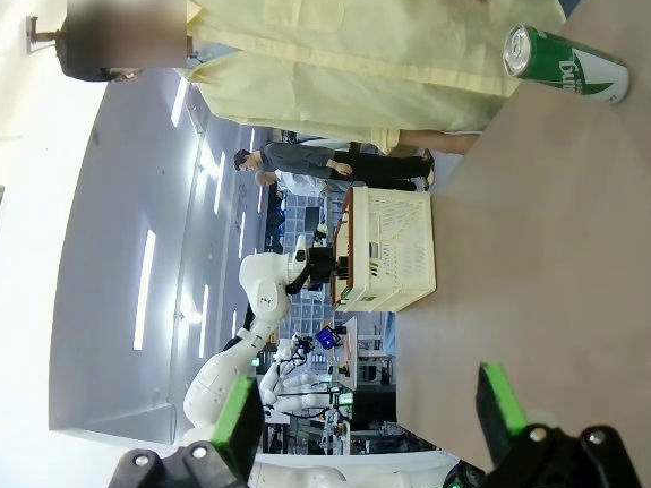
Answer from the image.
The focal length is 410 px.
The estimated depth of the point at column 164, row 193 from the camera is 13 ft.
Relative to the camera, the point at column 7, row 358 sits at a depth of 6 ft.
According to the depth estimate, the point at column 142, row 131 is 11 ft from the camera.
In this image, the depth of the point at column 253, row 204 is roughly 19 ft.
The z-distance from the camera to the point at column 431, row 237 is 3 ft.
